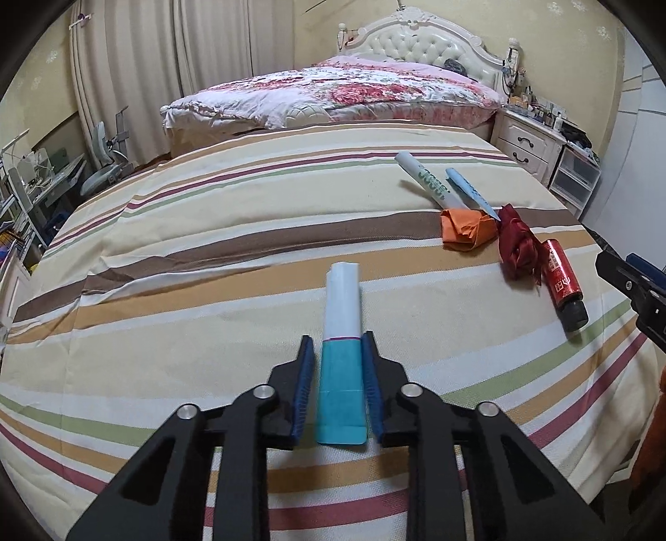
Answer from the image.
Does the teal-and-white tube @ (341, 358) appear closer to the camera than the spot at pixel (480, 246) in this picture?
Options: No | Yes

Yes

How far into the scene is the striped bedspread @ (208, 258), counting from the camera?
Options: 309 mm | 169 mm

169 mm

which is deeper the spot at pixel (498, 344) or the spot at pixel (298, 256)
Options: the spot at pixel (298, 256) | the spot at pixel (498, 344)

the spot at pixel (298, 256)

i need the depth for the spot at pixel (293, 111)
Options: 436 mm | 251 mm | 145 mm | 84 mm

436 mm

How far into the scene is the spot at pixel (425, 374), counting from the camera?
Options: 82 mm | 117 mm

117 mm

Tell me the distance between the camera and the spot at pixel (361, 266).
Options: 56 mm | 161 mm | 95 mm

161 mm

How far off is the spot at pixel (196, 287) from whoever took this picture?
Options: 152 mm | 85 mm

152 mm

